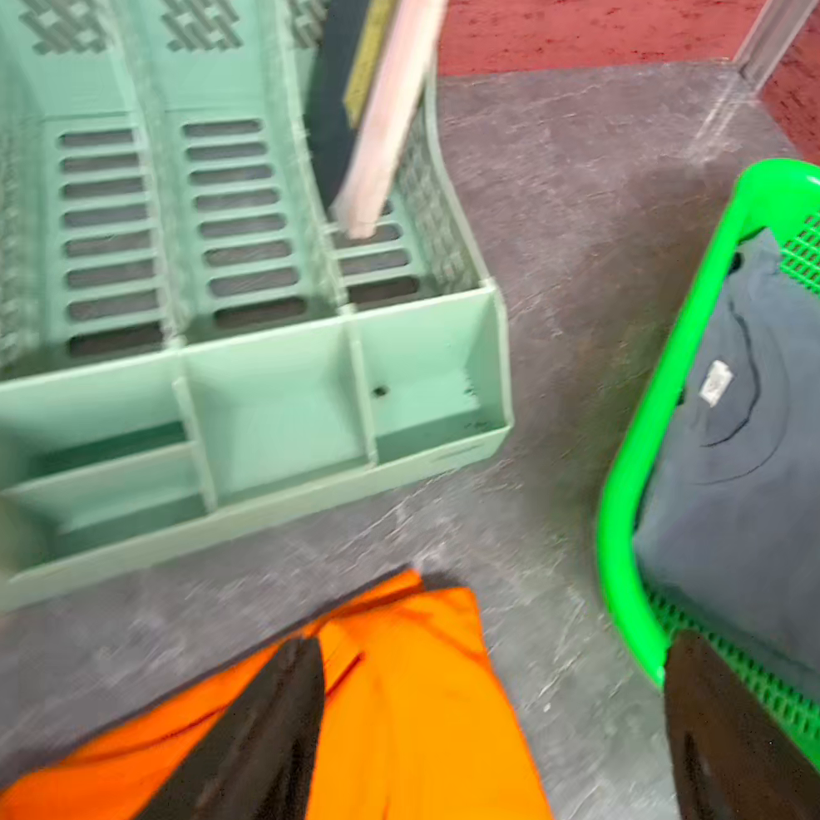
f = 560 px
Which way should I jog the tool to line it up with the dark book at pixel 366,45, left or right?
Left

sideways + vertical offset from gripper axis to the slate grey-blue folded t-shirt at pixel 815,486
22.0 cm right, 16.5 cm down

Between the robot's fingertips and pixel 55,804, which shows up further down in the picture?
Pixel 55,804

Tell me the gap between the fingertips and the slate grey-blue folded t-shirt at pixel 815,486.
36.3 cm

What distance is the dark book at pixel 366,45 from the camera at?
33.4 cm

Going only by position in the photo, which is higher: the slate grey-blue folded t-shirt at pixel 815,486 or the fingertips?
The slate grey-blue folded t-shirt at pixel 815,486

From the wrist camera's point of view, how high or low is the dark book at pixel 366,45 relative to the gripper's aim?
8.5 cm up

